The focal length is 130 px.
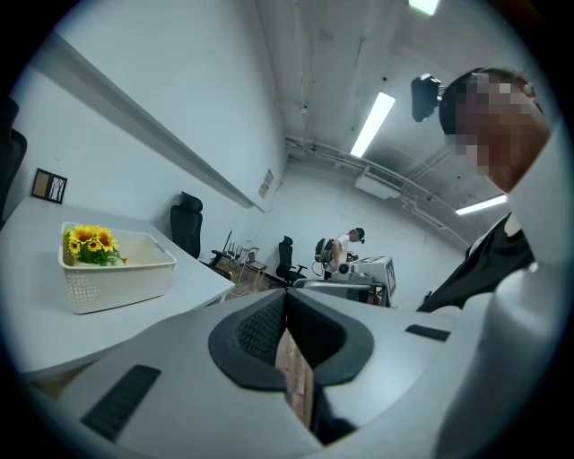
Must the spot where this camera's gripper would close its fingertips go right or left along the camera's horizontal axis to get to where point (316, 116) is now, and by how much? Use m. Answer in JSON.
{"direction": "right", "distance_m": 0.515}

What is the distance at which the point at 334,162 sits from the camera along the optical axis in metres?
3.01

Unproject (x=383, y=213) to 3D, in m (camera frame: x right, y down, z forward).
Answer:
(2.393, -0.324, 2.886)

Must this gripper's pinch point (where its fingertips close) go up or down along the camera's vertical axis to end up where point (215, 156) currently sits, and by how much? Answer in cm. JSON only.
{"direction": "up", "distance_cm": 77.0}

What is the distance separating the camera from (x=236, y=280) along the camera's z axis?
219.7cm

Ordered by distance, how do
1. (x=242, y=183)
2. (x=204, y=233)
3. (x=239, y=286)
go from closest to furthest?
1. (x=204, y=233)
2. (x=242, y=183)
3. (x=239, y=286)

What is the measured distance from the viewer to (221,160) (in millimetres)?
1307

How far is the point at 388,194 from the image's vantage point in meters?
2.52

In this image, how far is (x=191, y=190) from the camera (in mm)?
1244

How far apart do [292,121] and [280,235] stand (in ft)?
7.71

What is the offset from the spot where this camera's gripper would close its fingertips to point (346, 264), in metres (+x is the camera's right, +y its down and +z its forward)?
(0.098, 0.013, 0.109)

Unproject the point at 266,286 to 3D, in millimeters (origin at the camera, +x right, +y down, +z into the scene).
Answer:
(-364, 1158, 2494)

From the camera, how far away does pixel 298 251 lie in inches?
119.06

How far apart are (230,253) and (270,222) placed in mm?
1198

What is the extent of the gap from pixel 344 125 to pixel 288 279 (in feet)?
9.79

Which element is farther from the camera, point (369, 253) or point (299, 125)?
point (369, 253)

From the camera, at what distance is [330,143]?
241.3cm

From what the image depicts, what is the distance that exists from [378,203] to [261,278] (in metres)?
3.26

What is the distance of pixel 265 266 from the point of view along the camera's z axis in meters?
2.39

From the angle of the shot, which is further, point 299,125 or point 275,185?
point 275,185

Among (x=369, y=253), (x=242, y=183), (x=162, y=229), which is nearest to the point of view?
(x=162, y=229)

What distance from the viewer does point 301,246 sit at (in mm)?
3028

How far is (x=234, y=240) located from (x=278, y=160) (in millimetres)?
1904

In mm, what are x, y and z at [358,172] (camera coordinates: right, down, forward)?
(1713, -1286, 2841)

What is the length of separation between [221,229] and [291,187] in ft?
6.37

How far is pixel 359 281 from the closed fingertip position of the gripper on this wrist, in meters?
0.13

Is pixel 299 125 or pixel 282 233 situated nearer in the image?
pixel 299 125
